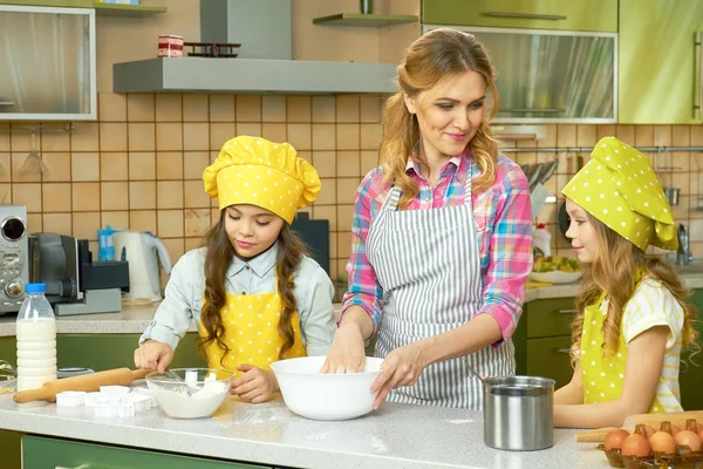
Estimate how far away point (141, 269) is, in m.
4.10
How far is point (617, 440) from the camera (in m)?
1.82
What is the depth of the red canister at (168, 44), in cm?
404.3
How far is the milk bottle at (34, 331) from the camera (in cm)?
240.2
